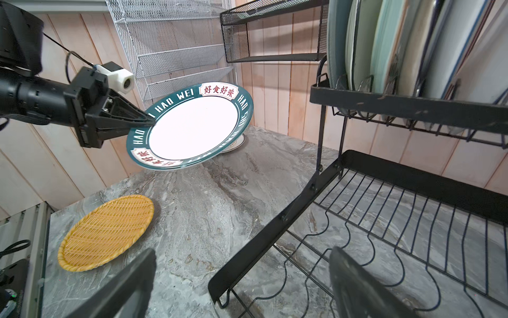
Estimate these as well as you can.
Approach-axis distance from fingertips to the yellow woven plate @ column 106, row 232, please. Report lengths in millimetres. Close to 219 millimetres.
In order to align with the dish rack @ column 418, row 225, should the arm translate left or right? Right, as far as I can tell.
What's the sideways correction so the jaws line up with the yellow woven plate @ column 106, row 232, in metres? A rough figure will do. 0.29 metres to the left or so.
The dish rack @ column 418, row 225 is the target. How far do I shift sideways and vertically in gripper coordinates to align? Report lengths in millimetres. You'd move 322 millimetres to the right and 161 millimetres down.
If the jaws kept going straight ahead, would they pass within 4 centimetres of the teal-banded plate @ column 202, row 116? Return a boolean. false
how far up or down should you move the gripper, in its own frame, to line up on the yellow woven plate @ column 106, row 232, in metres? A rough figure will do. You'd move 0.23 metres down.
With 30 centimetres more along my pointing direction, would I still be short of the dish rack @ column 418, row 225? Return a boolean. false
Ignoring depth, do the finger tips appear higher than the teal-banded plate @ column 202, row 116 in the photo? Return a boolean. False.
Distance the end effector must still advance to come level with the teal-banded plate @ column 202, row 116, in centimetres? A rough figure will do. 25 centimetres along the approach axis.
